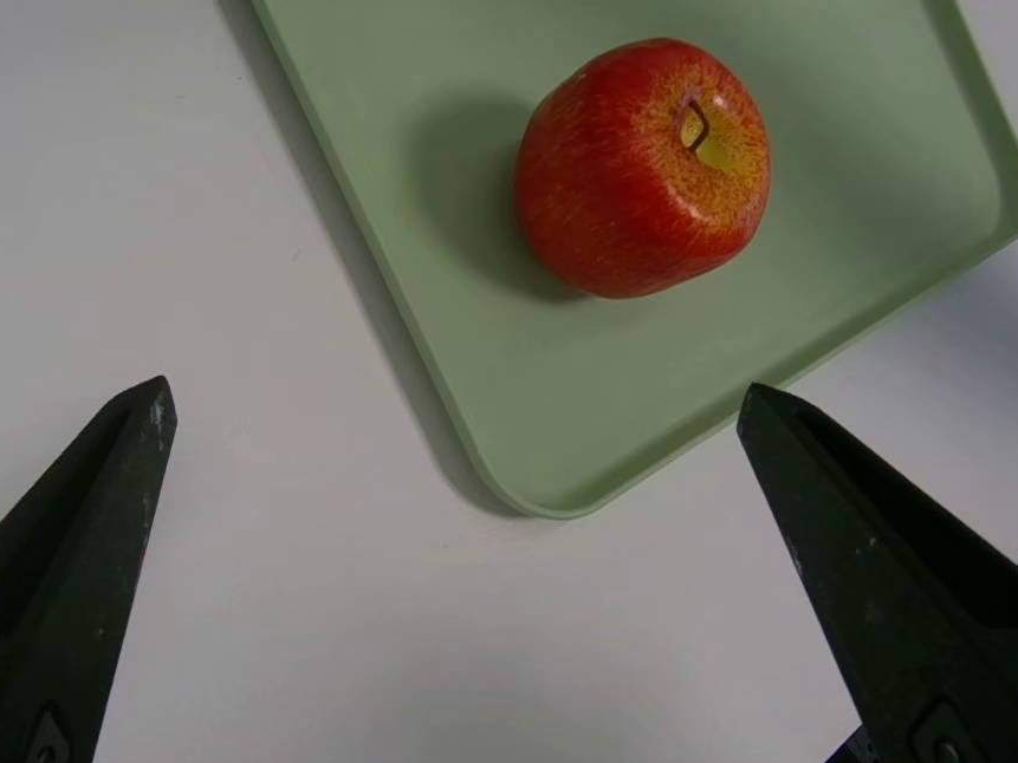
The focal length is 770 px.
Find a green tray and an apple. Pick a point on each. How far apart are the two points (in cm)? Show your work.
Green tray: at (588, 382), depth ≈ 27.9 cm
Apple: at (641, 178), depth ≈ 21.8 cm
Gap in the image plane ≈ 5.5 cm
Depth gap = 27.9 - 21.8 = 6.1 cm
Distance = √(gap in the image plane² + depth gap²) = √(5.5² + 6.1²) = 8.2 cm
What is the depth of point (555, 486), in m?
0.266
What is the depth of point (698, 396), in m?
0.300
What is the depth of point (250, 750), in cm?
21.6
